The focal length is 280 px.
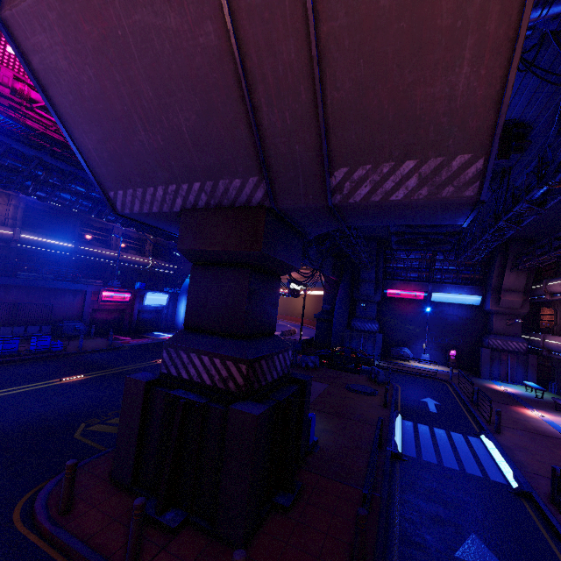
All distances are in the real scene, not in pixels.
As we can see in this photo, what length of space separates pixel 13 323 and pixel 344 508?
2662 centimetres

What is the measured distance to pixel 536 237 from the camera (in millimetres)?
23406

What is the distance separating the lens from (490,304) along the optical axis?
26.8 m

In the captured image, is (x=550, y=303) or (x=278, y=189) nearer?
(x=278, y=189)

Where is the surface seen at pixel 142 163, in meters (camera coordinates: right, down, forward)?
(-3.71, -3.14, 7.53)

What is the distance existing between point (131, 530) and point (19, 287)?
24.5 meters

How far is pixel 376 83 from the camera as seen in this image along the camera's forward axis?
4695 mm

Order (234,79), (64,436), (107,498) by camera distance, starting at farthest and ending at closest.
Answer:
1. (64,436)
2. (107,498)
3. (234,79)

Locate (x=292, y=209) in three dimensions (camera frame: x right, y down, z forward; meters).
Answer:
(0.29, -1.76, 6.98)

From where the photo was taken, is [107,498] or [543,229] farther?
[543,229]

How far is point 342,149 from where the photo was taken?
5527 millimetres

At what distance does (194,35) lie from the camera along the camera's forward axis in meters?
5.20

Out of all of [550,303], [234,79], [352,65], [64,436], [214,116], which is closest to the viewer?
[352,65]

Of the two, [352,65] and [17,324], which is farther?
[17,324]

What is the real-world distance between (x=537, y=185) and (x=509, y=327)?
22.0 m

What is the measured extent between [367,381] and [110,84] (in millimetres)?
20857

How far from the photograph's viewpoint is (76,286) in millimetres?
25359

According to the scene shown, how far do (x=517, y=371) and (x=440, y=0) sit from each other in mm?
30861

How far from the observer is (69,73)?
21.7ft

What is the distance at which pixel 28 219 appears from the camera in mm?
26984

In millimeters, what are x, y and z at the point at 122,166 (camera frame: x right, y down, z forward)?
(-4424, -3199, 7844)

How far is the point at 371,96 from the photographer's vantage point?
483 cm

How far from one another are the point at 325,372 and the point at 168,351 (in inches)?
647
